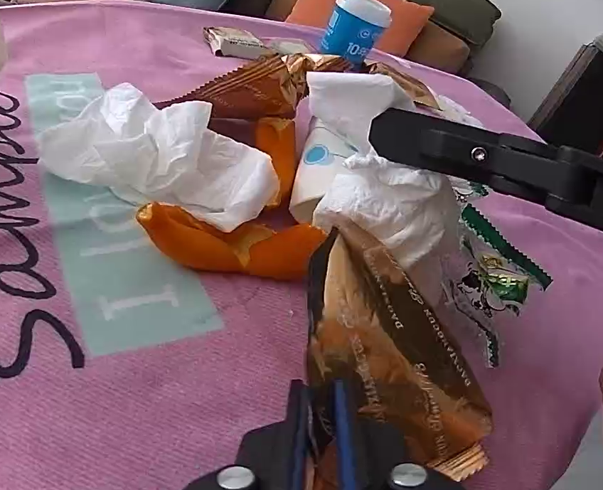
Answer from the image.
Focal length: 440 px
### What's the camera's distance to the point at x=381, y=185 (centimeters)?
14.7 centimeters

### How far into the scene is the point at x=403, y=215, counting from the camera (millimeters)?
147 millimeters

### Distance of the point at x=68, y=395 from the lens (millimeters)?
105 millimeters

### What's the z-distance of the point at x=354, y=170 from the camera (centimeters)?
15.1 centimeters

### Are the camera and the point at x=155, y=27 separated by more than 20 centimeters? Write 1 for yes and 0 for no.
1

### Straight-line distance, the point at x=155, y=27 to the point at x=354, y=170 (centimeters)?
23.6 centimeters

